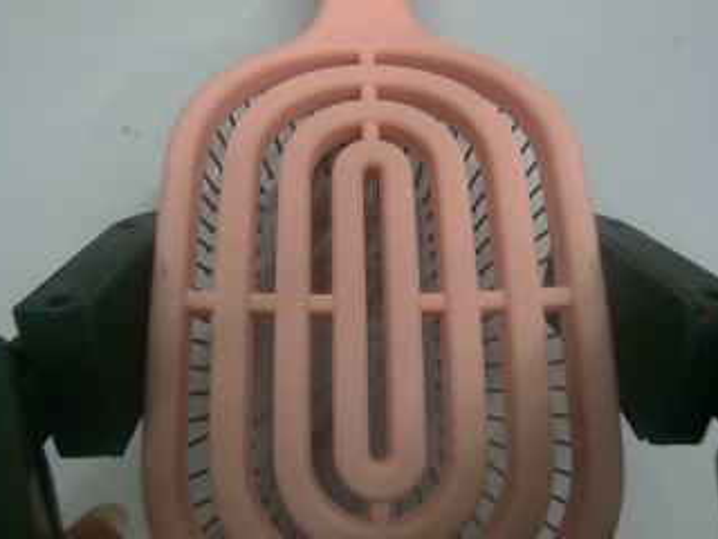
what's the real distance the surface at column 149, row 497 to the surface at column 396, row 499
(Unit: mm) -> approx. 37 millimetres
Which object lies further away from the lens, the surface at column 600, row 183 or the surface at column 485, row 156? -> the surface at column 600, row 183
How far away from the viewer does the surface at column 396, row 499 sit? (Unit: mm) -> approx. 71 millimetres
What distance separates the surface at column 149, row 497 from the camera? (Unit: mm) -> approx. 72 millimetres
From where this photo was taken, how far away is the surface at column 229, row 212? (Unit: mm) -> approx. 80 millimetres
